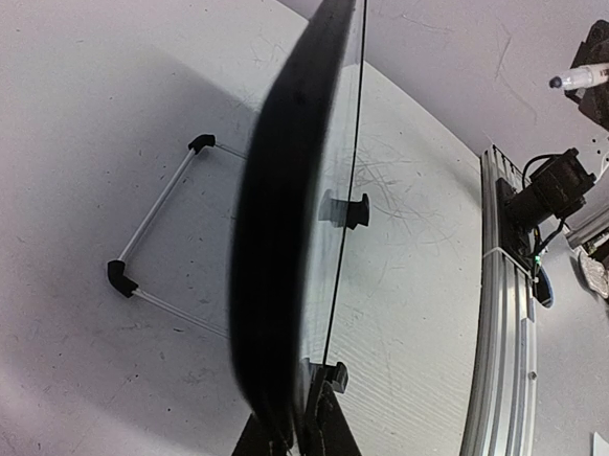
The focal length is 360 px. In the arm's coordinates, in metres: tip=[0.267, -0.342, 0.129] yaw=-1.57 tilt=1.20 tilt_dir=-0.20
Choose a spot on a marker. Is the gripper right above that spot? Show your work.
Marker: at (587, 75)
Spot straight below the gripper: (201, 425)
Error right in the image ≈ 0.084 m
Error up in the image ≈ 0.097 m
Image right, in the arm's axes = (cos(yaw), sin(yaw)) = (cos(-1.57), sin(-1.57)) = (0.001, -1.000)
Image up, in the arm's axes = (-sin(yaw), cos(yaw)) = (1.000, 0.001)
Move = error right · image right + error up · image up = 0.084 · (0.001, -1.000) + 0.097 · (1.000, 0.001) = (0.097, -0.084) m
New position = tip + move = (0.267, -0.342) + (0.097, -0.084) = (0.364, -0.426) m
Distance to move = √(0.097² + (-0.084)²) = 0.128 m
Lined up (within 0.02 m)? 0.128 ≥ 0.02, so no
